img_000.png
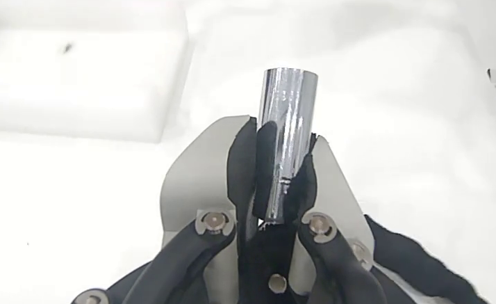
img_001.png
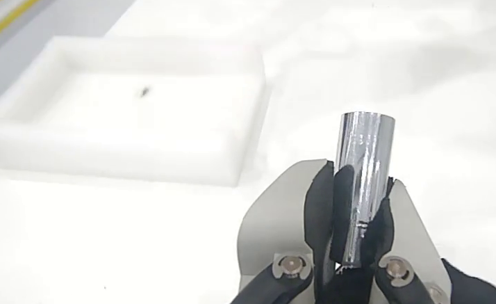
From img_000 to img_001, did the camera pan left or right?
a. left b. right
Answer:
a
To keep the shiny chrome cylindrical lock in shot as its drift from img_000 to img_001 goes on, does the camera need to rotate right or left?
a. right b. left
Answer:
a
